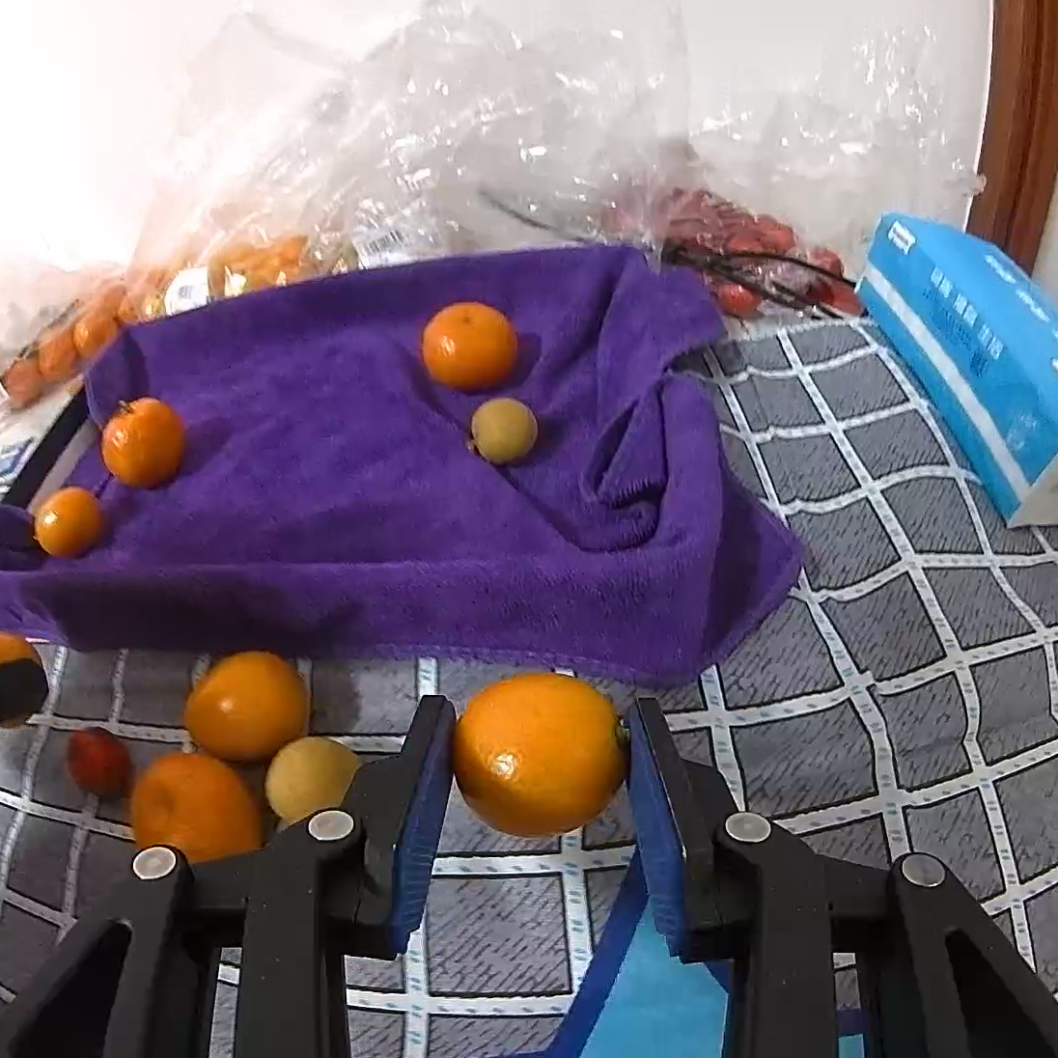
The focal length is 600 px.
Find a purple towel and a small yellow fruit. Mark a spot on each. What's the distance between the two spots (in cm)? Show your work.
Purple towel: pixel (326, 518), depth ≈ 21.7 cm
Small yellow fruit: pixel (504, 431), depth ≈ 21.3 cm
Difference across the image ≈ 7.5 cm
Depth difference = 21.7 − 21.3 = 0.4 cm
Straight-line distance = √(difference across the image² + depth difference²) = √(7.5² + 0.4²) = 7.5 cm
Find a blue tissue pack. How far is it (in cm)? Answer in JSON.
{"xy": [1029, 413], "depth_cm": 15.8}
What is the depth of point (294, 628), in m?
0.172
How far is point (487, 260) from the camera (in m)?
0.276
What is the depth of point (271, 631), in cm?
17.4
